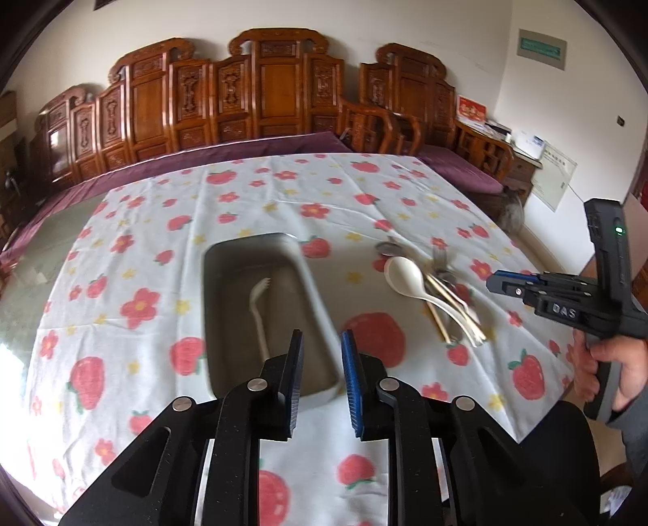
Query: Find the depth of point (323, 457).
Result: 7.4 inches from the camera.
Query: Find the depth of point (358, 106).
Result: 36.5 inches from the camera.
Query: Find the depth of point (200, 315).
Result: 11.2 inches from the camera.
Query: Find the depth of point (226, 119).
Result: 40.1 inches from the camera.
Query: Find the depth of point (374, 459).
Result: 7.4 inches from the camera.
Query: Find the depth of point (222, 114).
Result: 39.1 inches from the camera.
